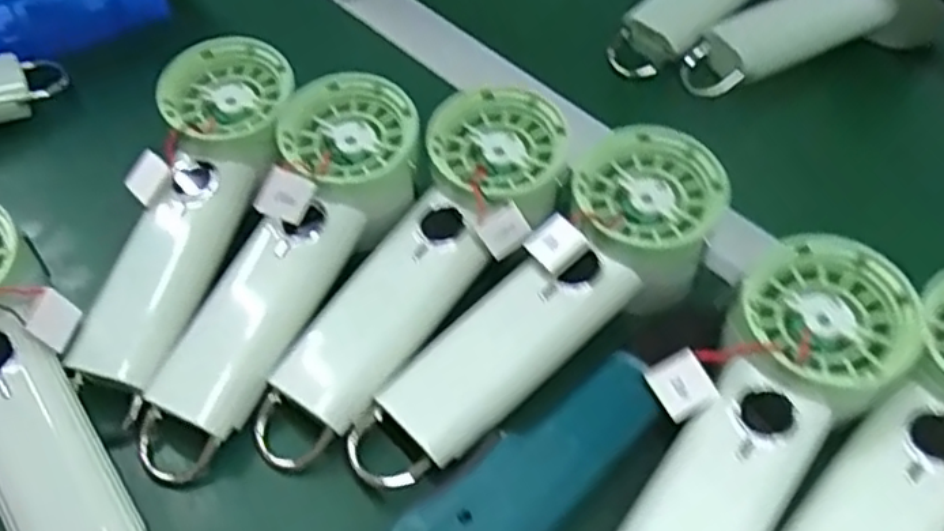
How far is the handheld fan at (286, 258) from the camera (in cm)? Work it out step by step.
Edges: (382, 77), (184, 485)
Physical size ≈ 19.5 cm
Size in the image = √((382 − 184)² + (485 − 77)²) = 454 px
Focal length ≈ 810 px
Depth = focal length × physical size / size in the image = 810 × 19.5 / 454 = 34.8 cm
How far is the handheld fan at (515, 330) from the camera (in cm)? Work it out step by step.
Edges: (695, 137), (388, 491)
Physical size ≈ 19.3 cm
Size in the image = √((695 − 388)² + (491 − 137)²) = 469 px
Depth = focal length × physical size / size in the image = 810 × 19.3 / 469 = 33.3 cm
